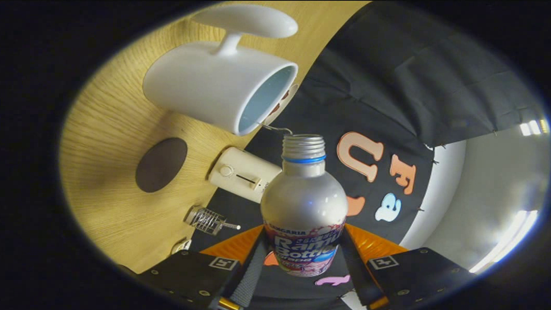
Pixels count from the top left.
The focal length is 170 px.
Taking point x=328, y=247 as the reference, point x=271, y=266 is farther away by 0.470 m.
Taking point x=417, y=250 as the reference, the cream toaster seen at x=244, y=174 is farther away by 0.350 m.
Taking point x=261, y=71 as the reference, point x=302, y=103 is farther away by 0.616 m.
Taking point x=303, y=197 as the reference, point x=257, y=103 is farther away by 0.046 m.
